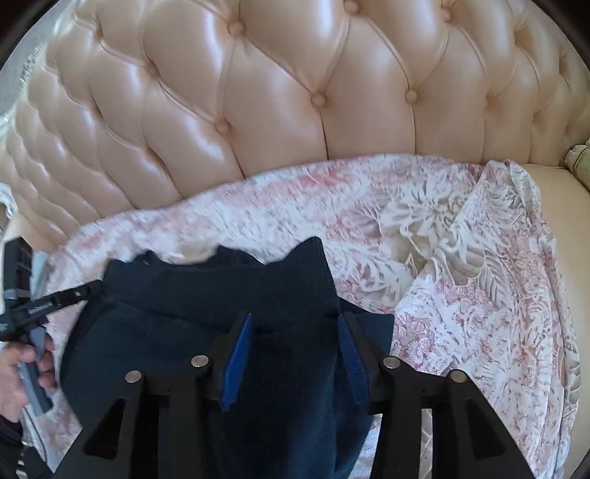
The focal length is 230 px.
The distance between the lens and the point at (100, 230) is 372 millimetres.
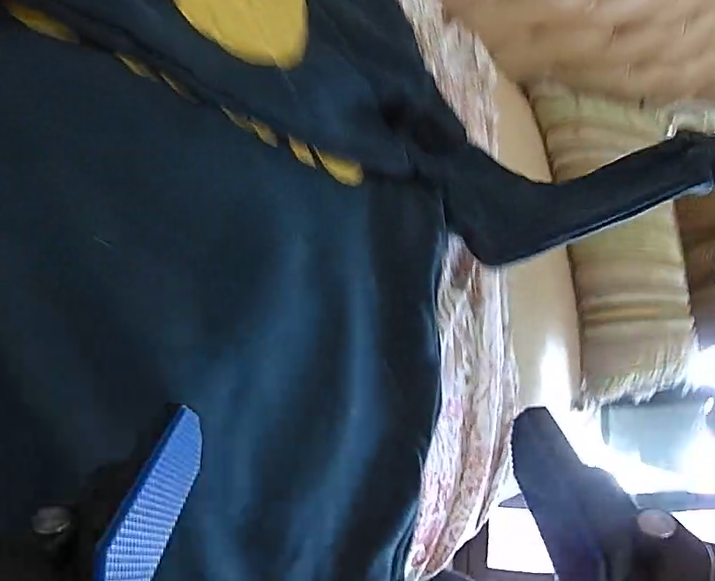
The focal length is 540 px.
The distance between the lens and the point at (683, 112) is 999 millimetres.
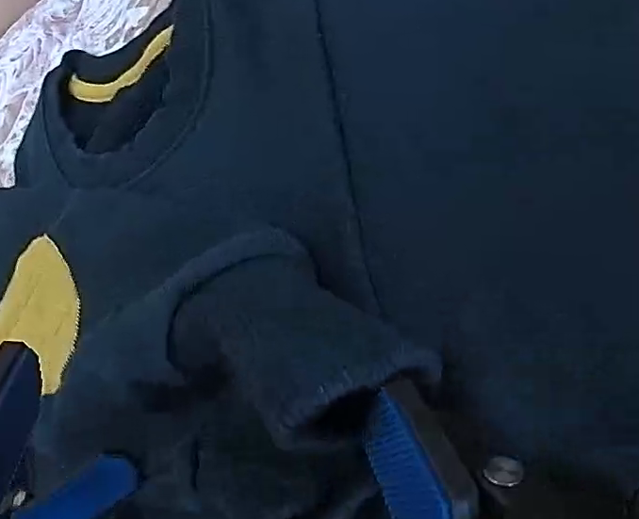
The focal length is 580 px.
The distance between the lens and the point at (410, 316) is 131 millimetres.
